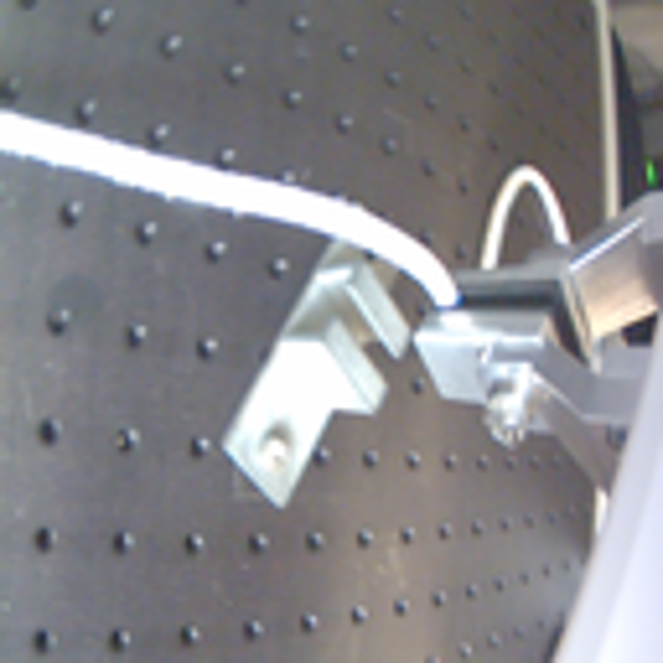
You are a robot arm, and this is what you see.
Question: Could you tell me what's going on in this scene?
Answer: A thick white cable runs in from the left towards metal hardware on the right. Behind it is a dark panel with a silvery metal bracket fixed to it. A thinner pale loop rises behind the hardware.

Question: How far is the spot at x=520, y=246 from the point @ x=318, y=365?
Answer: Around 15.5 cm

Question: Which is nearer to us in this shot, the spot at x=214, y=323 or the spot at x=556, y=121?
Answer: The spot at x=214, y=323

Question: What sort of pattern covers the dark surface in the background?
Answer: It has a regular grid of small, dark round dots that look like holes.

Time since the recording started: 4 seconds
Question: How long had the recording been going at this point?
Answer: 4 seconds

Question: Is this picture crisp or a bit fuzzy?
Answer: Fuzzy and low-resolution

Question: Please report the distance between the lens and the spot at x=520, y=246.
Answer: Around 28.5 cm

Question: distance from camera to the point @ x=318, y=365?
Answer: Around 18.4 cm

